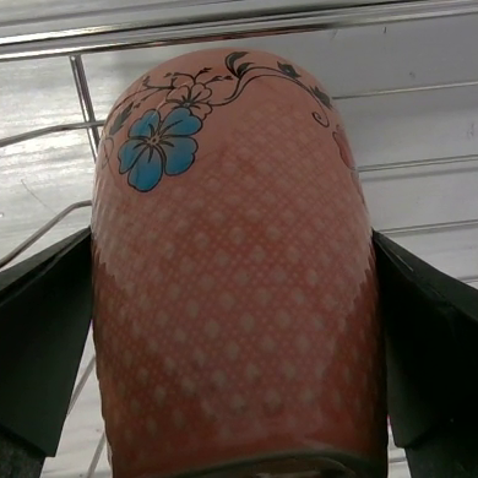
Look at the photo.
**Question:** Sharing only one half of the picture, right or left, which half would mostly show the rack near (325, 6)?
[a] left
[b] right
**Answer:** [b]

**Question:** If you covered the right half of this photo with your hand, would most of the rack near (325, 6) still be visible?
[a] yes
[b] no
**Answer:** [b]

